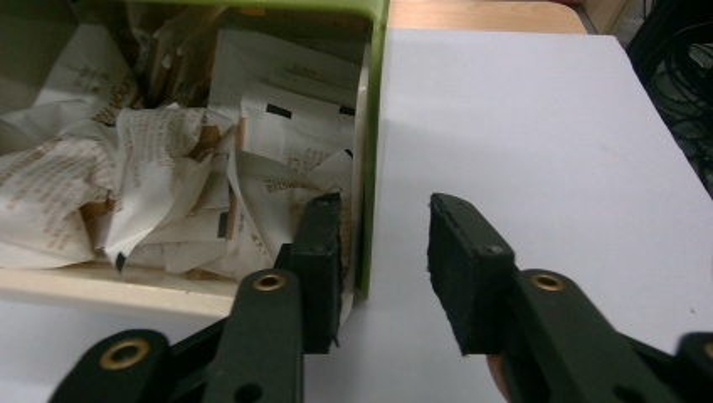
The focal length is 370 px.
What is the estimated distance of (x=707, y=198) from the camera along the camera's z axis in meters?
0.195

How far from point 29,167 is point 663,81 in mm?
1659

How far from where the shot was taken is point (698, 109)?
1153 millimetres

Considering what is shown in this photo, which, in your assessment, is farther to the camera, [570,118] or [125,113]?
[570,118]

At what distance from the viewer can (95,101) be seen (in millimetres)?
143

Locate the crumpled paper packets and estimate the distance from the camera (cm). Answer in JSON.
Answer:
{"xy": [150, 177], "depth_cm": 11.0}

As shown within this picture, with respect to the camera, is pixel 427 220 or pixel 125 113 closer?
pixel 125 113

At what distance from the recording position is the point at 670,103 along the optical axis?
3.896 ft

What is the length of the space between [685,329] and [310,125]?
7.06 inches

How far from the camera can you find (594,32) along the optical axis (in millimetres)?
1546

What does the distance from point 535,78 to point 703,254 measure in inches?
5.77

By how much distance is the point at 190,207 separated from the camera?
115 mm

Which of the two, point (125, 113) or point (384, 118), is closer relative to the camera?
point (125, 113)

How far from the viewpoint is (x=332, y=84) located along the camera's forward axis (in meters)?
0.139

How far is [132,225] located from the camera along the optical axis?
10.3cm

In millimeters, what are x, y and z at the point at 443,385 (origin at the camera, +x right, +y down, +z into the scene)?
(35, 74, 146)

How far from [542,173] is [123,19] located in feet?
0.727

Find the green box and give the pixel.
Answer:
(375, 126)

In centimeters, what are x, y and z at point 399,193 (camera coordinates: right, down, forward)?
(2.4, -0.4, 20.2)
